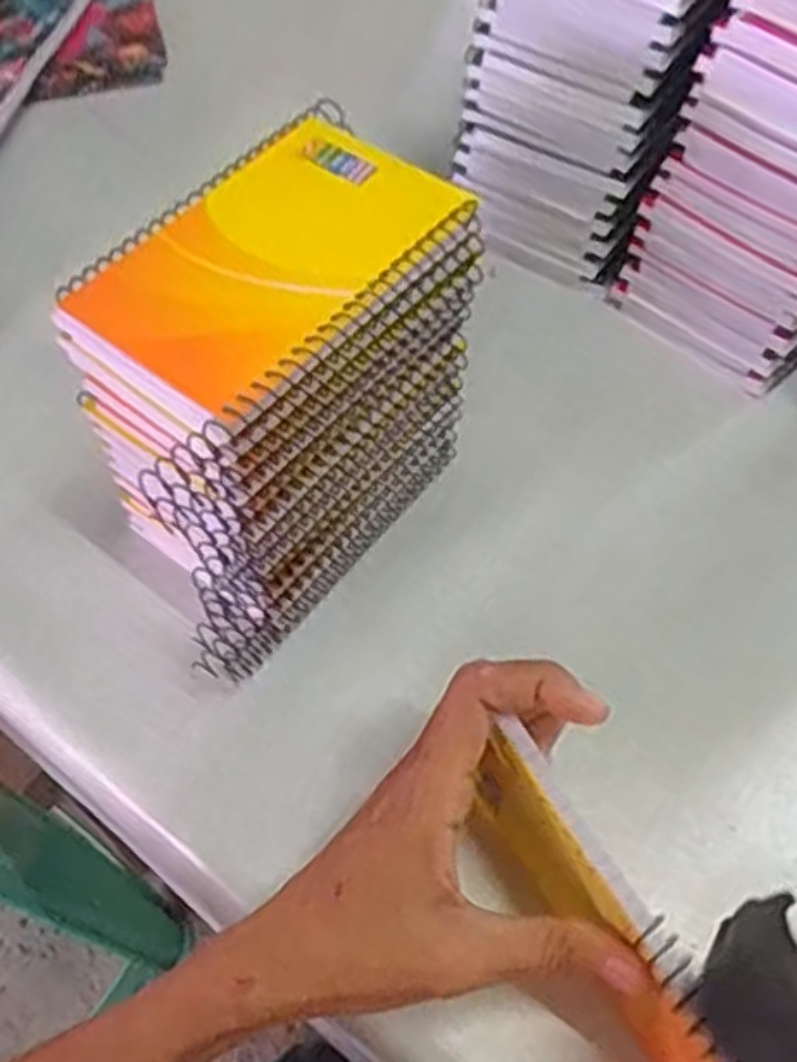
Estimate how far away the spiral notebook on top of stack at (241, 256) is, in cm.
34.0
